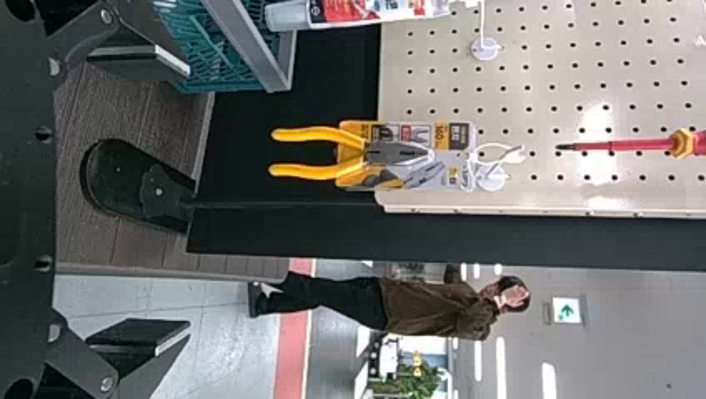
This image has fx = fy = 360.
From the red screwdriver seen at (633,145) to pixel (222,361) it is 163 centimetres.
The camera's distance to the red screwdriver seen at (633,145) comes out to 34 centimetres.
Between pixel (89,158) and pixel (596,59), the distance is 58 centimetres.
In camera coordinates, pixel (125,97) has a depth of 40 centimetres.
